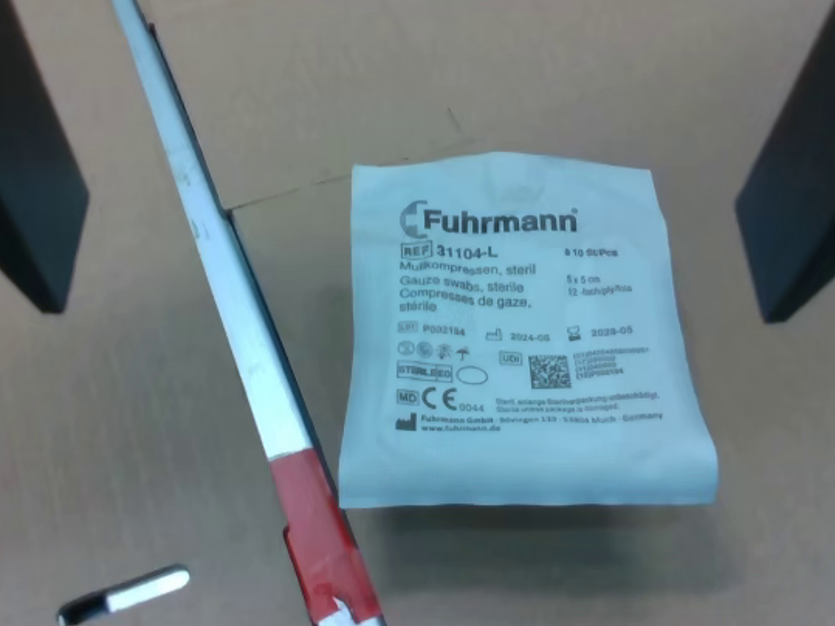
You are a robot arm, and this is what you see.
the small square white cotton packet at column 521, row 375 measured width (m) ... 0.07
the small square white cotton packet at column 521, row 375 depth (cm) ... 20
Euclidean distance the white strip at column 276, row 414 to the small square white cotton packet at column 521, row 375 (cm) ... 6
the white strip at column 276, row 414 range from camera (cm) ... 23
